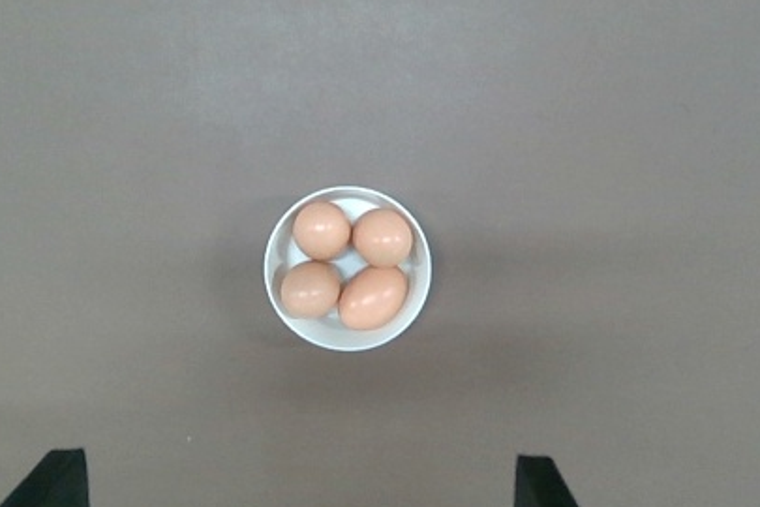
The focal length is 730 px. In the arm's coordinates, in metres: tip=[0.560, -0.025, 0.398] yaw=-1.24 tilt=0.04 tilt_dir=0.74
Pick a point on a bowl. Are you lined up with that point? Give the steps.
Bowl: pixel (398, 325)
Where the gripper would land: (343, 249)
Error right in the picture ≈ 0.039 m
Error up in the picture ≈ -0.057 m
Picture right, in the arm's axes = (cos(yaw), sin(yaw)) = (cos(-1.24), sin(-1.24)) = (0.325, -0.946)
Picture up, in the arm's axes = (-sin(yaw), cos(yaw)) = (0.946, 0.325)
Move = error right · picture right + error up · picture up = 0.039 · (0.325, -0.946) + (-0.057) · (0.946, 0.325) = (-0.041, -0.055) m
Target = tip + move = (0.560, -0.025) + (-0.041, -0.055) = (0.519, -0.080) m
Distance to move = √((-0.041)² + (-0.055)²) = 0.069 m
Lined up (within 0.02 m)? 0.069 ≥ 0.02, so no
